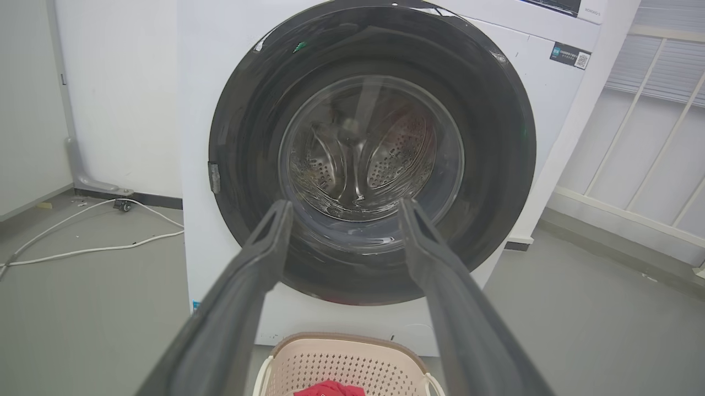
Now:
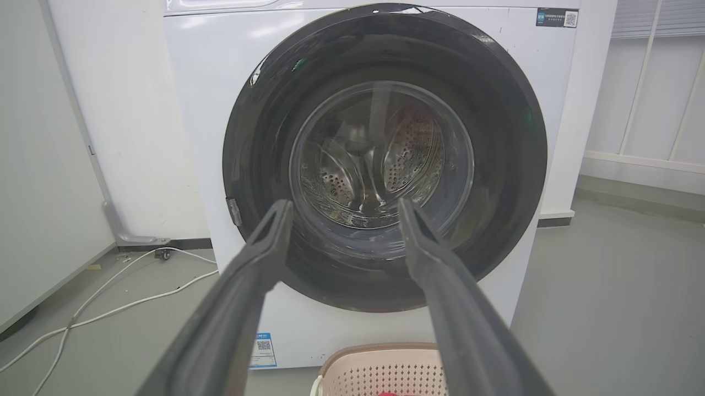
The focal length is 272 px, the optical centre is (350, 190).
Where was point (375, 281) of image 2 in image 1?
[343, 273]
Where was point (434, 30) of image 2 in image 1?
[456, 39]
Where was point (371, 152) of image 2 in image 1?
[361, 145]
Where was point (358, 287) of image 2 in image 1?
[326, 276]
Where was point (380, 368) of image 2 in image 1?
[330, 357]
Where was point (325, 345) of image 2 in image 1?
[280, 327]
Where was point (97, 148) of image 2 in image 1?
[70, 78]
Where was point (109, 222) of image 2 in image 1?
[70, 161]
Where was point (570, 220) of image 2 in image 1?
[528, 247]
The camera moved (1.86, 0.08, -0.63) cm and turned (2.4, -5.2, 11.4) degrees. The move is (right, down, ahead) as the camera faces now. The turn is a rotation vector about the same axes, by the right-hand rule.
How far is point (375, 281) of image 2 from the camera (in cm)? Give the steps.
In image 1: (343, 273)
Lens distortion: small
With the camera's turn undone = (343, 273) rotated by (-2.4, 5.2, -11.4) degrees = (386, 283)
Shift in x = 386 - 375 = 11 px
Pixels from centre = 386 - 350 = 36 px
Depth = (focal length * move right - pixels from centre * move ahead) / shift = (272 * 1.86 - 36 * (-0.63)) / 11 = (505.92 - (-22.68)) / 11 = 528.6 / 11 = 48.1 cm
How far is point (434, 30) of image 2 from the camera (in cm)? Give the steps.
In image 1: (456, 39)
Lens distortion: small
With the camera's turn undone = (456, 39) rotated by (-2.4, 5.2, -11.4) degrees = (451, 28)
Shift in x = 451 - 434 = 17 px
Pixels from centre = 451 - 350 = 101 px
Depth = (focal length * move right - pixels from centre * move ahead) / shift = (272 * 1.86 - 101 * (-0.63)) / 17 = (505.92 - (-63.63)) / 17 = 569.55 / 17 = 33.5 cm
